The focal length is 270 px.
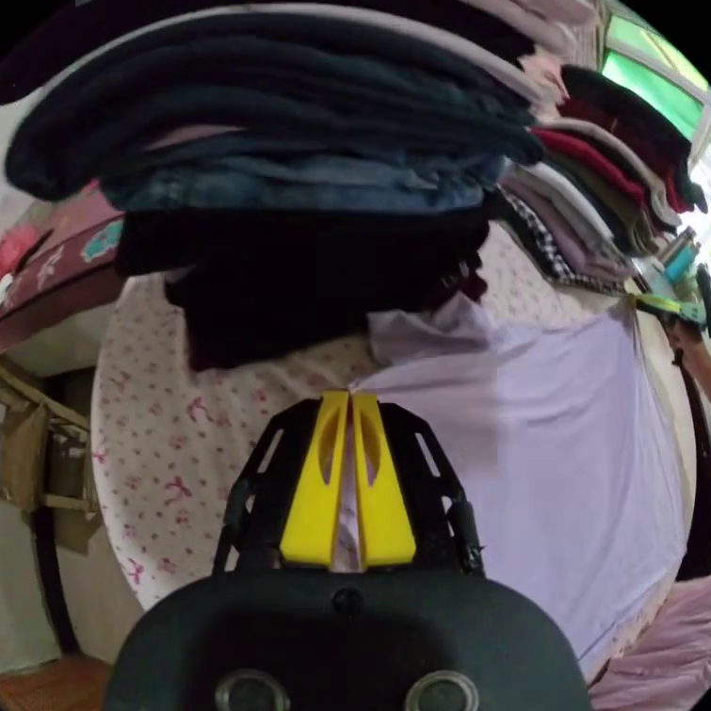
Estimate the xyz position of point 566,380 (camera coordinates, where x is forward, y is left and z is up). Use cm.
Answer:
(34.0, -33.3, -2.8)

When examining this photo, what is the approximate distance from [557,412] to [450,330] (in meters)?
0.199

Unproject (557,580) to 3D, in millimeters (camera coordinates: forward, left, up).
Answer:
(188, -257, -263)

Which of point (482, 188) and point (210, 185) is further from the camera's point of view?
point (482, 188)

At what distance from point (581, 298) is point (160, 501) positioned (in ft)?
2.664

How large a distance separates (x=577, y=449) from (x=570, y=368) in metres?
0.138

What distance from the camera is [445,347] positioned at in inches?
12.67

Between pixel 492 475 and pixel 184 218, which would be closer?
pixel 184 218

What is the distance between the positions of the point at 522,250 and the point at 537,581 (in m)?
0.600

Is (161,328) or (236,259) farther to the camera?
(161,328)

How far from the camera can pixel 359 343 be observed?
1.058ft

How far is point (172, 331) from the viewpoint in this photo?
305 mm

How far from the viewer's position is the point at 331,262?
233 mm

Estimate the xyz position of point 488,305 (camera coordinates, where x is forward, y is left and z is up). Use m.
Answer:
(0.390, -0.209, 0.084)

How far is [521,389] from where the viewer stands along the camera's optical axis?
31.8 cm

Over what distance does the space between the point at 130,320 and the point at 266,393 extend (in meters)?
0.258

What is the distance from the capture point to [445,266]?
31.5cm

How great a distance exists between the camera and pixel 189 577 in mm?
170

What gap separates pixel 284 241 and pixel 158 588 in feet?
1.183

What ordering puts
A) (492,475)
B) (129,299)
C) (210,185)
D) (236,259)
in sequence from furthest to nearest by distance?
(129,299)
(492,475)
(236,259)
(210,185)

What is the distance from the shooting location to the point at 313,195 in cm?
17.9

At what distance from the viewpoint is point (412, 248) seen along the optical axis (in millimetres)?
261

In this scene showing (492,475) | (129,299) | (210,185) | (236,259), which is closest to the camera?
(210,185)
